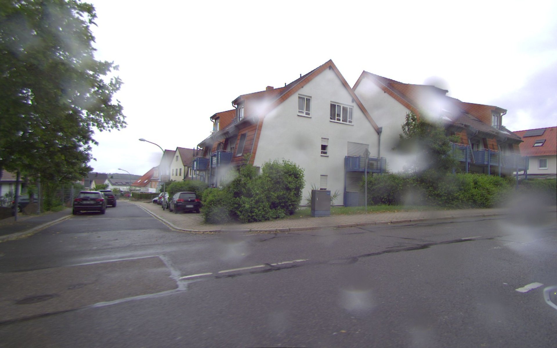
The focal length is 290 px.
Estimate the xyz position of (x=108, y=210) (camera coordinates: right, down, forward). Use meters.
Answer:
(-11.31, 2.18, 18.76)

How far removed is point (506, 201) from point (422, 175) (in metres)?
7.18

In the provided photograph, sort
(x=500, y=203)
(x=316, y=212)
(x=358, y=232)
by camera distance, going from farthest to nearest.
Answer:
(x=500, y=203) → (x=316, y=212) → (x=358, y=232)

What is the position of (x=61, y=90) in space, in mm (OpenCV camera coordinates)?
(-5288, -1993, 6905)

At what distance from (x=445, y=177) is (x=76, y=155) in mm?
19478

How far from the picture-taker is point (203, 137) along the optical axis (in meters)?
32.6

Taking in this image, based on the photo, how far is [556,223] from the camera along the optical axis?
1050 cm

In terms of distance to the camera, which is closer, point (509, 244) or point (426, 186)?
point (509, 244)

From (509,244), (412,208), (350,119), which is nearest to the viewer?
(509,244)

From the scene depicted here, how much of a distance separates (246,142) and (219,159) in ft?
10.6

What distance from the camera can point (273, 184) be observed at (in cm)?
1264

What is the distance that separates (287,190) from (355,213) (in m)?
3.21

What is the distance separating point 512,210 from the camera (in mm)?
15683

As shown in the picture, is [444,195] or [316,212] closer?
[316,212]

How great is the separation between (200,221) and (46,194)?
607 inches

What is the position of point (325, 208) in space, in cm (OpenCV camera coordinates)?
(192, 132, 1227)

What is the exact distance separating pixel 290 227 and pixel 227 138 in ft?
57.2

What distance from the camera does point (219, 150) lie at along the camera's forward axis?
22071 mm

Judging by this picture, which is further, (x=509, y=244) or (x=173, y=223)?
(x=173, y=223)

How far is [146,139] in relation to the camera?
77.8 ft

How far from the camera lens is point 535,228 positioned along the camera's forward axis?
29.7ft

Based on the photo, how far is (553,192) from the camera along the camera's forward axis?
2246cm

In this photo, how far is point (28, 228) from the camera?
10.0 metres
